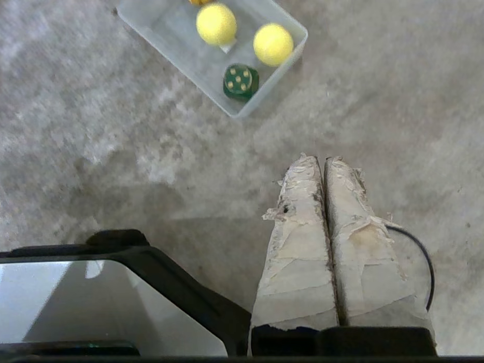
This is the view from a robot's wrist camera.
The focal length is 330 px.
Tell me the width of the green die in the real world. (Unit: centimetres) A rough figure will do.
6

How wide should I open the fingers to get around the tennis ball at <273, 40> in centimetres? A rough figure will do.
6

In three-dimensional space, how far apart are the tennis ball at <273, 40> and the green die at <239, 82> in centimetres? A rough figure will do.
9

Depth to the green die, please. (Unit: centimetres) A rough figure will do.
55

